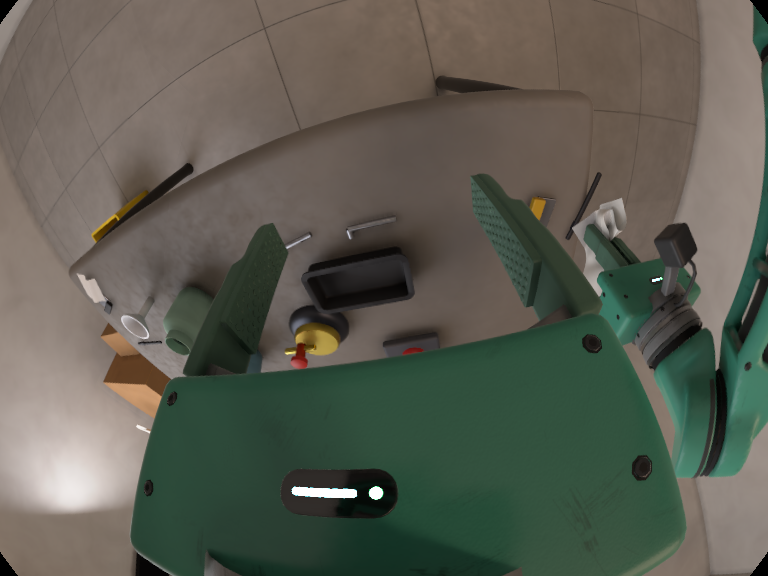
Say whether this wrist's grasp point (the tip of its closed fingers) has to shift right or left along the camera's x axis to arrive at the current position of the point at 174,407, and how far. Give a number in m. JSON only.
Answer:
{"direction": "left", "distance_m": 0.045}

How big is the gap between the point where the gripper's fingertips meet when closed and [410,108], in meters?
0.278

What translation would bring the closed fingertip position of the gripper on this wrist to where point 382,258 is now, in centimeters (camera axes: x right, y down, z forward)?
(0.4, -0.9, 30.2)

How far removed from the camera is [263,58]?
0.733 m

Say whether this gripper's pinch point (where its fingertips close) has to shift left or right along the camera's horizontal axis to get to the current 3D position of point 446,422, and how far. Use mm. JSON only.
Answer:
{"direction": "right", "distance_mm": 16}

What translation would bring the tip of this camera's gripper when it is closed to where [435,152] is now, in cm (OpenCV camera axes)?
(7.9, -15.4, 22.1)

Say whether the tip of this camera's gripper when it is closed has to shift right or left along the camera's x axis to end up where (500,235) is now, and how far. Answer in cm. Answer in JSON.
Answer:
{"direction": "right", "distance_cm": 5.2}

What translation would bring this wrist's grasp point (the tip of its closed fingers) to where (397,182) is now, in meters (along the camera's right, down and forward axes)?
(0.026, -0.118, 0.253)

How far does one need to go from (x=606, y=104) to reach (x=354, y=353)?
1.509 m

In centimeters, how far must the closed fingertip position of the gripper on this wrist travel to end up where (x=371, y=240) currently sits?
32.6

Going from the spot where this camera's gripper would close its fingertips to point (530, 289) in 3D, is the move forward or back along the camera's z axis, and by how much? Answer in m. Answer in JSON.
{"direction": "back", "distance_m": 0.057}

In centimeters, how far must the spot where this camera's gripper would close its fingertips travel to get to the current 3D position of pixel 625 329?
20.6

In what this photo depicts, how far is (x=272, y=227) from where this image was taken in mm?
140

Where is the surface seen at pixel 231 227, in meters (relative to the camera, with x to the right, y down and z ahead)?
(-0.263, -0.104, 0.428)

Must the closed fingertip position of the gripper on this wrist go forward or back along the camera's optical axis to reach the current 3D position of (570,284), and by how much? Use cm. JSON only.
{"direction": "back", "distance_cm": 7.6}

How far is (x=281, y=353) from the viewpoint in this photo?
2.260 ft

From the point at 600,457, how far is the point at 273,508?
51 millimetres

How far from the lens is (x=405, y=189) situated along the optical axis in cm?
40.2

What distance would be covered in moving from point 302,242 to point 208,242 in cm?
18.6

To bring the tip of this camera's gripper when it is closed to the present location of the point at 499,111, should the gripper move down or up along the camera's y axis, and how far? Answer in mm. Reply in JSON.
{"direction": "up", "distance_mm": 208}
